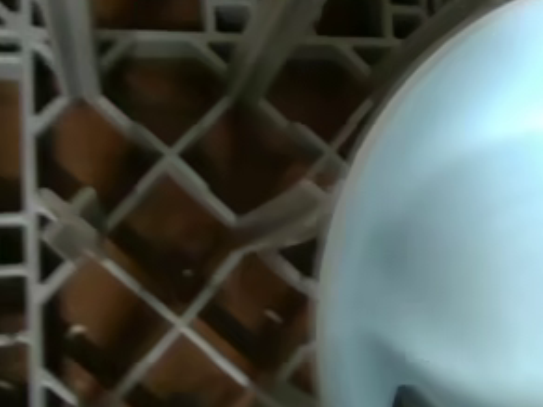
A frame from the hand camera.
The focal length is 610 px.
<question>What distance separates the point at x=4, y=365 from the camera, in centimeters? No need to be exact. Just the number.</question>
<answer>18</answer>
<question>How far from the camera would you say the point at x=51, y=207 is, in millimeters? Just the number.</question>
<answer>193</answer>
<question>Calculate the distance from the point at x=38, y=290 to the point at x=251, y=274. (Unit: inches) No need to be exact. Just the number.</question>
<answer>3</answer>
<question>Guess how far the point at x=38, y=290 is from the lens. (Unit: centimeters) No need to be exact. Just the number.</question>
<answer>19</answer>
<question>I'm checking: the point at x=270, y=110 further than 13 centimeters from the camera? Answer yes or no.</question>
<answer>Yes</answer>
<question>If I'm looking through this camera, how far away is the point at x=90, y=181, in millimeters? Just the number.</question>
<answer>203</answer>
